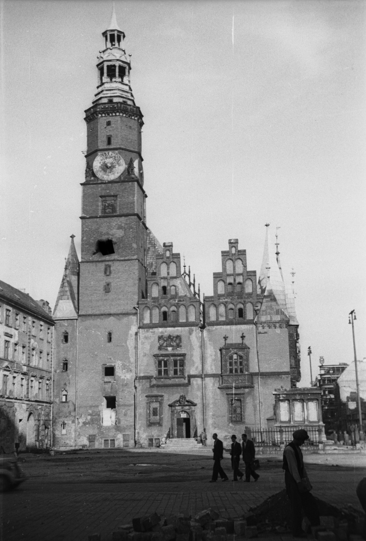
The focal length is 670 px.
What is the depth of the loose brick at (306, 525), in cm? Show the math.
Opposite edges: (306, 516), (306, 533)
Actual span ≈ 25.4 cm
Apparent span = 533 − 516 = 17 px
Distance = focal length × actual span / apparent span = 670 × 25.4 / 17 = 1001.1 cm
